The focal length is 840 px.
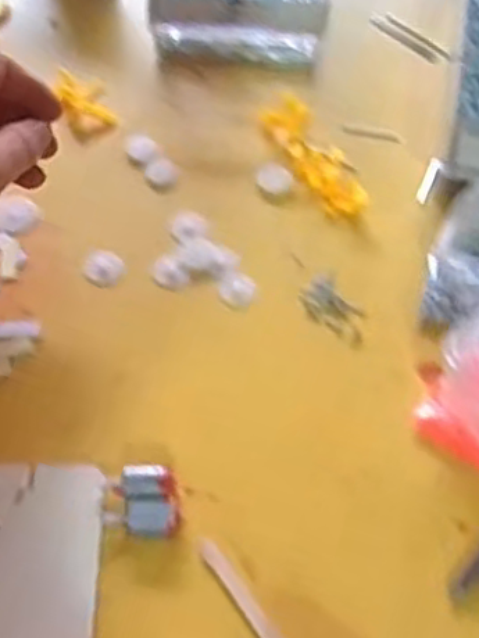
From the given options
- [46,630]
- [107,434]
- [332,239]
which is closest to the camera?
[46,630]

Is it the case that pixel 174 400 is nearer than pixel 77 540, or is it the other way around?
pixel 77 540

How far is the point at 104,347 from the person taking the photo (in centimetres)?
48.5

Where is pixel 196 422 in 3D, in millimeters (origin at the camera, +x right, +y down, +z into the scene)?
(-23, 57, 467)

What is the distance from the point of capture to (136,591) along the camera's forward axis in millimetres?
415

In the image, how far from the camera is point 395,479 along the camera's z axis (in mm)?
452

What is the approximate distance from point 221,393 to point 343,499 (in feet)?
0.292

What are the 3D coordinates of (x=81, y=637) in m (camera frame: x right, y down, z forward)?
(-0.073, 0.148, 0.403)

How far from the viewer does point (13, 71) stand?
1.444ft

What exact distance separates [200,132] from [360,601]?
32.8 cm

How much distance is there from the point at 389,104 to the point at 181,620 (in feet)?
1.222

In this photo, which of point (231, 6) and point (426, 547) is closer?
point (426, 547)

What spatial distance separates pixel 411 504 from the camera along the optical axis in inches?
17.52

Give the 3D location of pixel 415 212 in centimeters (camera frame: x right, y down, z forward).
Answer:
(11.5, -6.9, 54.3)

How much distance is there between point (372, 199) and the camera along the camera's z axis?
0.550 m

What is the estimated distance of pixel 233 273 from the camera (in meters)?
0.512

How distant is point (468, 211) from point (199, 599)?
0.905 ft

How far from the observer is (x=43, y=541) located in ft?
1.391

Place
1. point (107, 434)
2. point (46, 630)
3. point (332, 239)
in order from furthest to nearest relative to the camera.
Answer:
point (332, 239)
point (107, 434)
point (46, 630)

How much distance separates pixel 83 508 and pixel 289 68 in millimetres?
359

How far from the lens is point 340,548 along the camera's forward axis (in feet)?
1.423

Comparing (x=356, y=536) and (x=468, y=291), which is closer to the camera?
(x=356, y=536)

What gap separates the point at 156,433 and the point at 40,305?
106 millimetres
